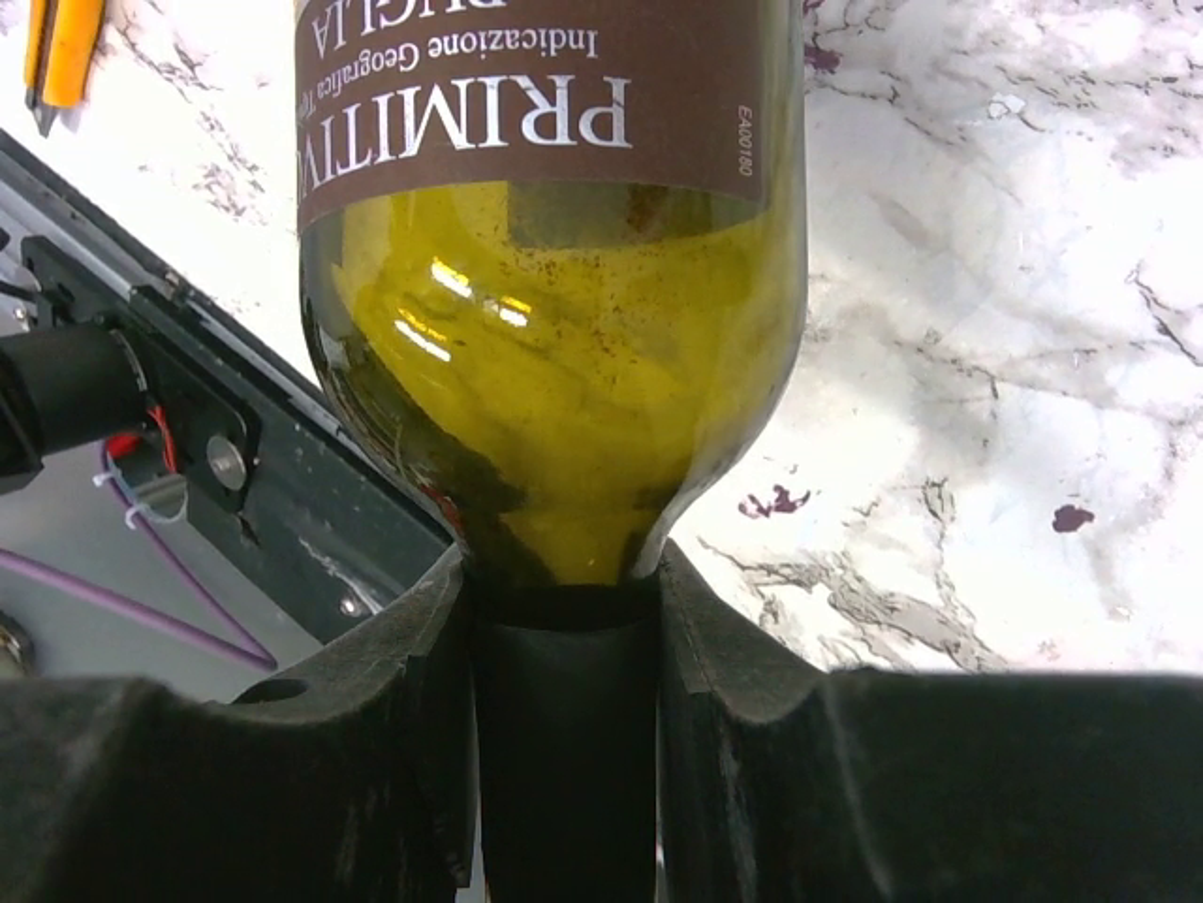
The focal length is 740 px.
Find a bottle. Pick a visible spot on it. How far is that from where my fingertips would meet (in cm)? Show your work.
Where the fingertips would meet: at (578, 553), depth: about 14.9 cm
Bottle: at (553, 189), depth: about 8.7 cm
Forward = object depth - fingertip depth = 8.7 - 14.9 = -6.2 cm
Right of the fingertips: about -0.1 cm
Down from the fingertips: about -5.1 cm
Straight-line distance = sqrt(forward^2 + right^2 + down^2) = sqrt((-6.2)^2 + (-0.1)^2 + (-5.1)^2) = 8.0 cm
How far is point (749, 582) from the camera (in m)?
0.26
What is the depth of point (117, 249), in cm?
38.9
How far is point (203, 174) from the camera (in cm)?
32.9
